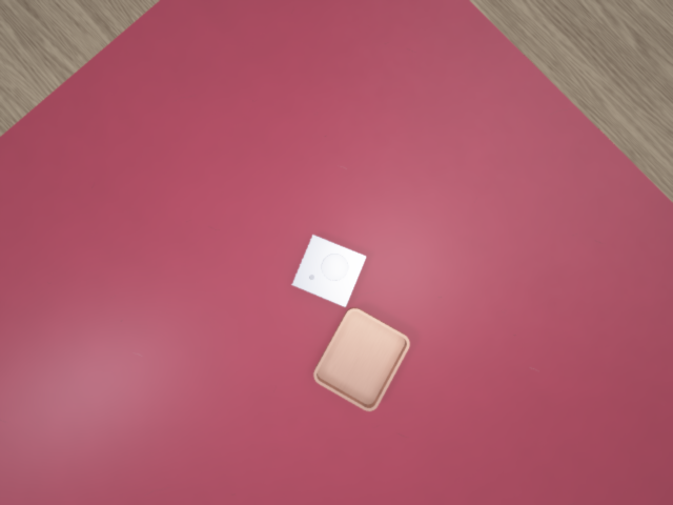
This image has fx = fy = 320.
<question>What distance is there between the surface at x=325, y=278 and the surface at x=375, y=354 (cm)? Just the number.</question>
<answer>10</answer>
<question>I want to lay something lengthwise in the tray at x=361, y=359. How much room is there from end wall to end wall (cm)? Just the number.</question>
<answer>8</answer>
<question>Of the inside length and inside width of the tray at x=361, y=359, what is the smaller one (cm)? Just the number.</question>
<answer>7</answer>
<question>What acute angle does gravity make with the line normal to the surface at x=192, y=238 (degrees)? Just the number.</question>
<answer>0</answer>
